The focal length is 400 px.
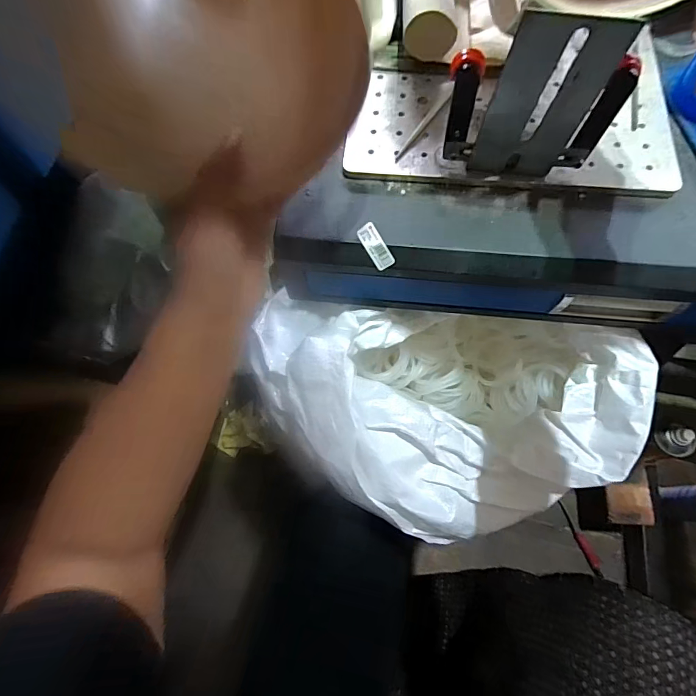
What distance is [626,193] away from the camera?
0.352 meters

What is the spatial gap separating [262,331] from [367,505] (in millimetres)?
200

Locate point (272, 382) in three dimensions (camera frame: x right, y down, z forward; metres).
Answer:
(-0.075, 0.034, 0.394)

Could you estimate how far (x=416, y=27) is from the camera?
369 millimetres

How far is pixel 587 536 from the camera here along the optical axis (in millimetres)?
815

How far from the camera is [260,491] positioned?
35.19 inches

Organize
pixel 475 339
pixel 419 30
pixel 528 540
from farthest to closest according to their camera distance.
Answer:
pixel 528 540 > pixel 475 339 > pixel 419 30

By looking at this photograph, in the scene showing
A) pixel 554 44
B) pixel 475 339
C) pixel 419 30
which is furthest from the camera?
pixel 475 339

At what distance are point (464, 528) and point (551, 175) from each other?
343 mm

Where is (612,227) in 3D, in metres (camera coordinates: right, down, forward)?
(0.228, -0.104, 0.343)

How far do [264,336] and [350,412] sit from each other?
0.129m

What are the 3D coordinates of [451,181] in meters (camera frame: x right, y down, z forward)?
(0.095, -0.153, 0.365)

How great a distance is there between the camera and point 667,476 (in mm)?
781

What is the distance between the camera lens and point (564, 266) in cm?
33.8

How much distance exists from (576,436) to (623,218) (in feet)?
0.716

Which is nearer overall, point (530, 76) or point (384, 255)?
point (530, 76)

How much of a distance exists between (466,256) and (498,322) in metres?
0.192

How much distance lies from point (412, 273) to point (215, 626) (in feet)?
2.684

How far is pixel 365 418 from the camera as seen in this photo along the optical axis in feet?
1.287

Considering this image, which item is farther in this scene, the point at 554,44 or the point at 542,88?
the point at 542,88

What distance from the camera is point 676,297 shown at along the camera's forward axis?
345mm

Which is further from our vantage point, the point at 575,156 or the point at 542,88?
the point at 575,156

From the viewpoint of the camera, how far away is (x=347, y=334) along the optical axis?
36.4 cm
